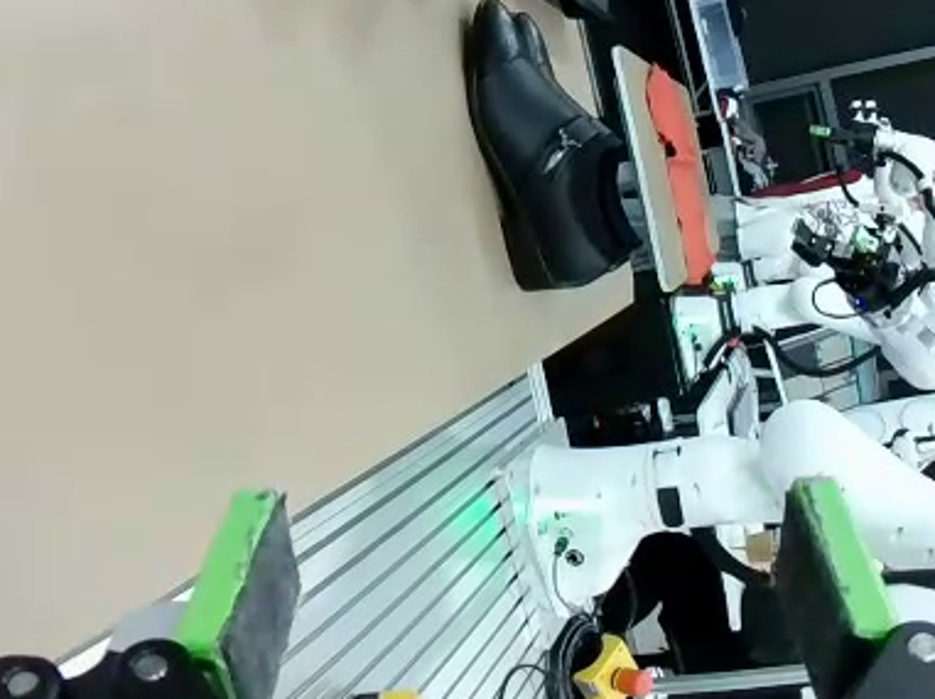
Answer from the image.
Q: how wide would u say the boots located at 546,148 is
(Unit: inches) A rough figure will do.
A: Close to 4 inches.
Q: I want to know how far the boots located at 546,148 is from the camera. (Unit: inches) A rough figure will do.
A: Close to 30 inches.
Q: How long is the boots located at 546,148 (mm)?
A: 270 millimeters or so.
